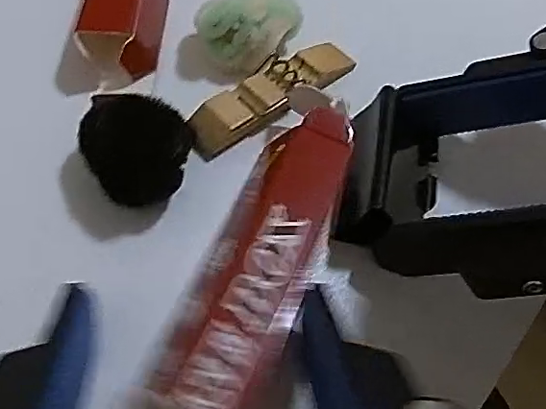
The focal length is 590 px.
Q: Would you say the black fuzzy ball is wider than 1.2 cm? Yes or no?
A: Yes
